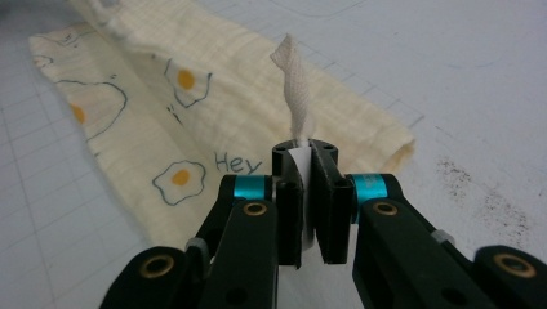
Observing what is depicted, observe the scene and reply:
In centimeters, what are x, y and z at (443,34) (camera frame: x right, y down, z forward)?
(14.5, -10.3, 23.7)

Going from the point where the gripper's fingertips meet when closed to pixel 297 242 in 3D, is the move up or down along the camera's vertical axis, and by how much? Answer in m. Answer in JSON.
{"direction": "down", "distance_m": 0.019}

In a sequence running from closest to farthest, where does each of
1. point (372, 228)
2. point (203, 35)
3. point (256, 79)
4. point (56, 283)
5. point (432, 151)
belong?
point (372, 228) → point (56, 283) → point (432, 151) → point (256, 79) → point (203, 35)

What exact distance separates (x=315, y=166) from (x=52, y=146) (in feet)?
0.566

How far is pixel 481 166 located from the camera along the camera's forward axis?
15.3 cm

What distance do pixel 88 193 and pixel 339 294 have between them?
0.451ft

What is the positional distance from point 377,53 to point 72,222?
23.2cm

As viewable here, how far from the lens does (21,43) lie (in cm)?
25.3

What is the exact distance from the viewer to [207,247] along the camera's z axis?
6.6 cm

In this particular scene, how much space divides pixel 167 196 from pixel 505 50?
27.0 cm

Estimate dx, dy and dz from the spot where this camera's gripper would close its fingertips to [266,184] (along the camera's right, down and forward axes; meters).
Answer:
(-0.011, 0.003, -0.028)

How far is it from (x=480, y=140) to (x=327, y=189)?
139 millimetres

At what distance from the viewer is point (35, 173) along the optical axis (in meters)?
0.161

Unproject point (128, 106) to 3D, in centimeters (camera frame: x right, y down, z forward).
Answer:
(-10.1, -3.3, 19.4)

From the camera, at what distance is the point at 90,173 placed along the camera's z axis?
159 millimetres

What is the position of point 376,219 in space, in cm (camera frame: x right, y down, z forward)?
(2.4, 1.5, 6.5)

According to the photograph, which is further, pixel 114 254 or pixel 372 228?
pixel 114 254

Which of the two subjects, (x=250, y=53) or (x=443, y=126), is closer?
(x=443, y=126)

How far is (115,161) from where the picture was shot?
164 millimetres

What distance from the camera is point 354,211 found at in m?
0.079

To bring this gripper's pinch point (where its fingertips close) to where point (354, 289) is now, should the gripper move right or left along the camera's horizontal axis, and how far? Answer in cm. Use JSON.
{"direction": "right", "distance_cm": 2.5}

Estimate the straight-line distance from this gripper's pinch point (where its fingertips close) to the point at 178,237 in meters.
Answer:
0.067

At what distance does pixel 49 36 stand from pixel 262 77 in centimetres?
22.0

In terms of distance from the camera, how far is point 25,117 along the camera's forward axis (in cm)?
19.1

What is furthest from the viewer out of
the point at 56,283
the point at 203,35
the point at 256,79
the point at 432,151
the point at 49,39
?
the point at 49,39

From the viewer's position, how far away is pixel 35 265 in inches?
5.03
